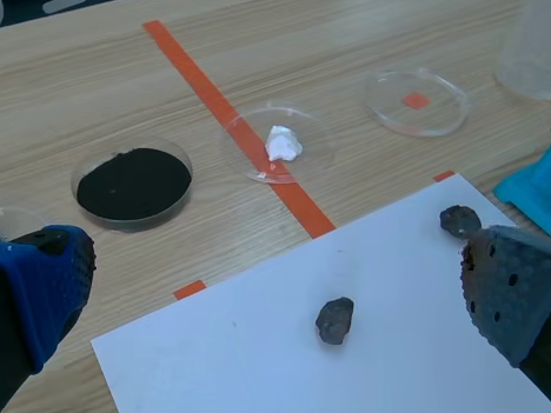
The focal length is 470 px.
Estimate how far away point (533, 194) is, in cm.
33.3
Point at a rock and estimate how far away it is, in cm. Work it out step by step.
Pixel: (333, 320)
Opposite edges: (326, 343), (341, 298)
Span in pixels = √((341 − 326)² + (343 − 298)²) = 47 px
True span ≈ 2.8 cm
Depth = focal length × true span / span in pixels = 470 × 2.8 / 47 = 28.0 cm
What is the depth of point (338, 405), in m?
0.256
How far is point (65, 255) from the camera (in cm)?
10.3
